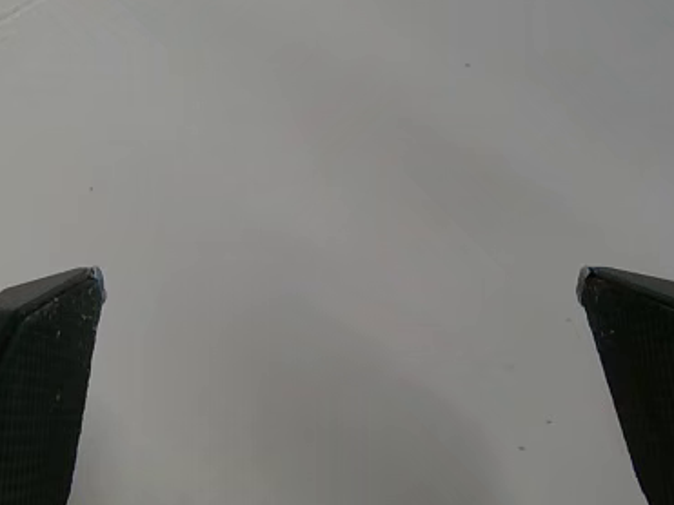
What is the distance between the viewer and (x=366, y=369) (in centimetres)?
13.0

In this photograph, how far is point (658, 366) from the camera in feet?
0.28

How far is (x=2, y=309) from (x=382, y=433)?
0.232 feet

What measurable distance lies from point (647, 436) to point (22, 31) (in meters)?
0.17

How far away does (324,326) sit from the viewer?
0.441 feet

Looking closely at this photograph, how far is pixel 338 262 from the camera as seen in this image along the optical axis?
5.67 inches

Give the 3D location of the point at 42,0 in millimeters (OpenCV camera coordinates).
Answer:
(-81, -69, 190)

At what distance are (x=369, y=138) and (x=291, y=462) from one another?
0.08 metres

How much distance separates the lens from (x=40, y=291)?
8.2cm

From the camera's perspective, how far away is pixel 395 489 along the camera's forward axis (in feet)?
0.39

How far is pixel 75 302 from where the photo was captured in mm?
88

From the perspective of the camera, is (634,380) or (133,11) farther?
(133,11)

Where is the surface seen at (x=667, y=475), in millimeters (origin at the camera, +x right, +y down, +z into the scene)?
(37, 25, 82)

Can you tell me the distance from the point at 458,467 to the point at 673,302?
0.05 meters

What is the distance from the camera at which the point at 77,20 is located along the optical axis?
0.612 feet

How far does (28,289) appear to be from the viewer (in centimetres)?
8.4

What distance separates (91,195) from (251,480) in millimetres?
71

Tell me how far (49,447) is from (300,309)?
6.4 centimetres

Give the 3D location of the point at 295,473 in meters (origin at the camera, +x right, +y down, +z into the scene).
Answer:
(-0.007, 0.036, 0.118)
